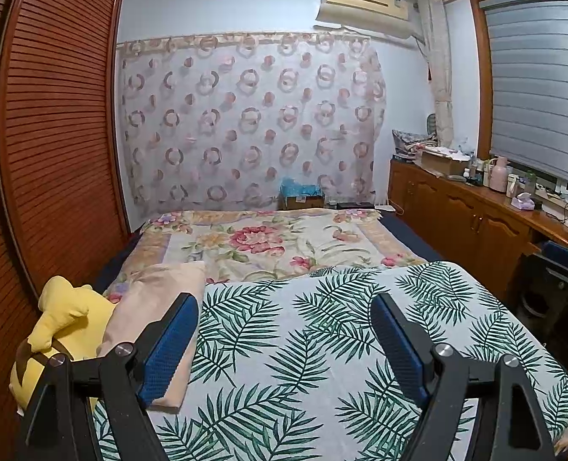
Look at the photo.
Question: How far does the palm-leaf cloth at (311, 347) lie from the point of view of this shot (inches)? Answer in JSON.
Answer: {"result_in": 12.7}

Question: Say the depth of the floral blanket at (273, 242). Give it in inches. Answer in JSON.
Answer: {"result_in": 46.8}

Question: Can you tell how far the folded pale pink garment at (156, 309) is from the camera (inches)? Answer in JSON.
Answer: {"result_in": 13.6}

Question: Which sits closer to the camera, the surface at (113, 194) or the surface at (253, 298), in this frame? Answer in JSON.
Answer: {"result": "surface at (253, 298)"}

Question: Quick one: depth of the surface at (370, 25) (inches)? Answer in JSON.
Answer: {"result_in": 62.3}

